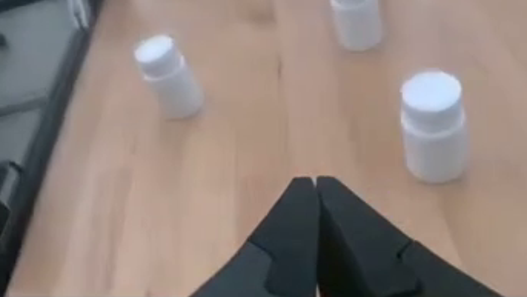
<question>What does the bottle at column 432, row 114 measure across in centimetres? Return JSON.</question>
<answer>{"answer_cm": 3.7}</answer>
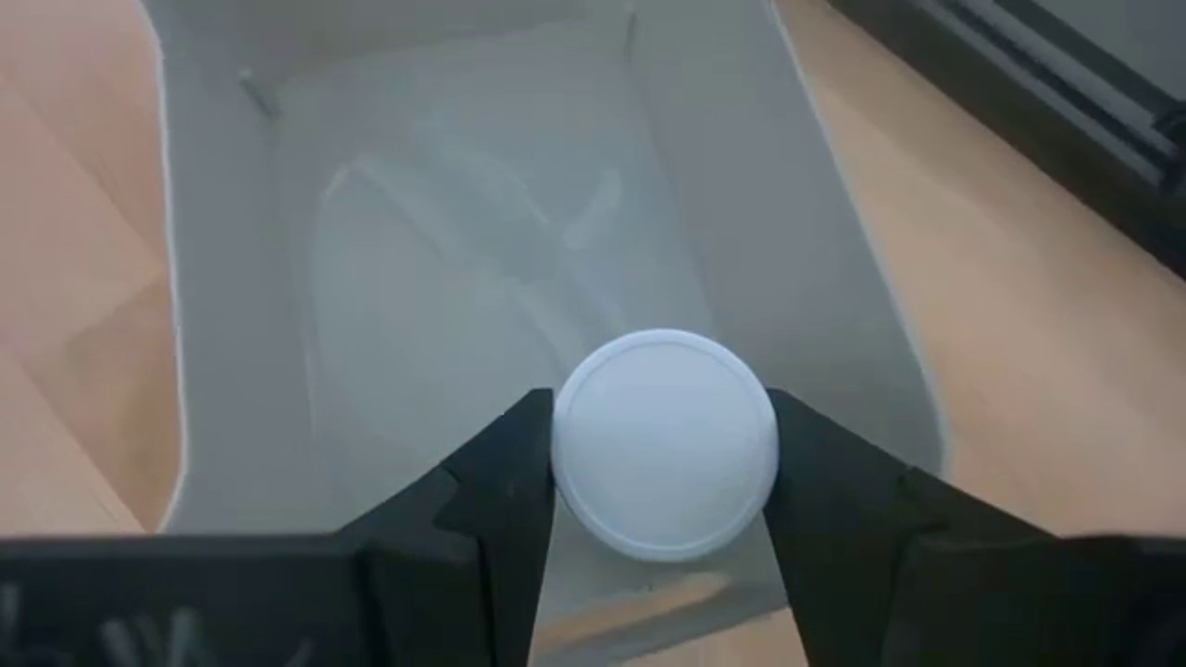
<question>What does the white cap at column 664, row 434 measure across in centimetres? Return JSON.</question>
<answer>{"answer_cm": 3.4}</answer>
